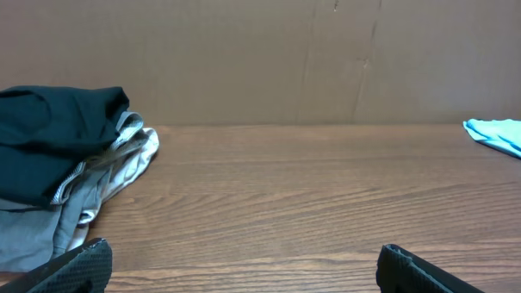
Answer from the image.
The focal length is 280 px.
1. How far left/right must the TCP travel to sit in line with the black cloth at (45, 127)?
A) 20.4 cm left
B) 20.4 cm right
A
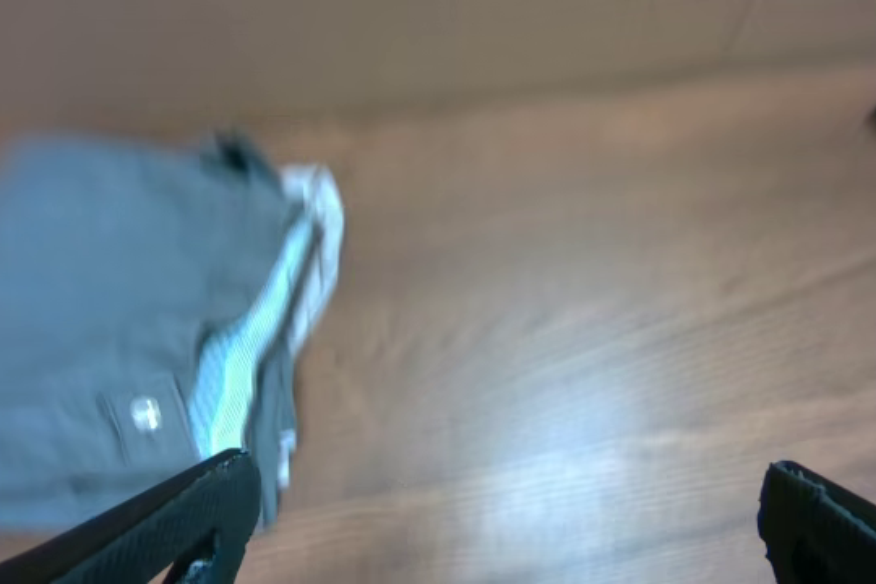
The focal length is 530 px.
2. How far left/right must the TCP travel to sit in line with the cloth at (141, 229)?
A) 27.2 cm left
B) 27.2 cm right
A
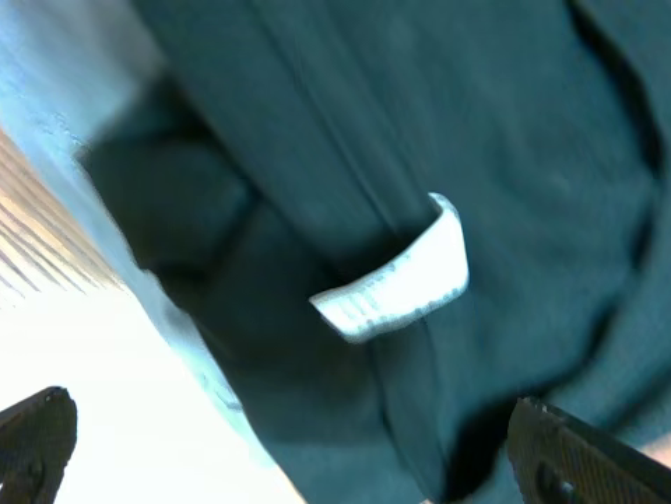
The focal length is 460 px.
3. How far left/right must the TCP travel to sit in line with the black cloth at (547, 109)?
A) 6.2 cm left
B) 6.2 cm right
B
